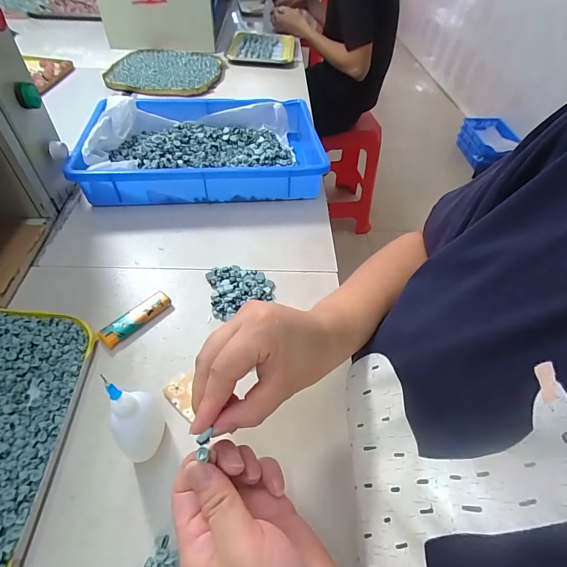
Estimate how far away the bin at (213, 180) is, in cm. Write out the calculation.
Opposite edges: (64, 164), (330, 164)
Actual span ≈ 43.6 cm
Span in the image = 330 - 64 = 266 px
Focal length ≈ 340 px
Distance from the camera = focal length * actual span / span in the image = 340 * 43.6 / 266 = 55.7 cm
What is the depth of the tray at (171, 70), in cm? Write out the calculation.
Opposite edges: (106, 70), (221, 77)
Actual span ≈ 28.8 cm
Span in the image = sqrt((221 - 106)^2 + (77 - 70)^2) = 115 px
Distance from the camera = focal length * actual span / span in the image = 340 * 28.8 / 115 = 85.1 cm
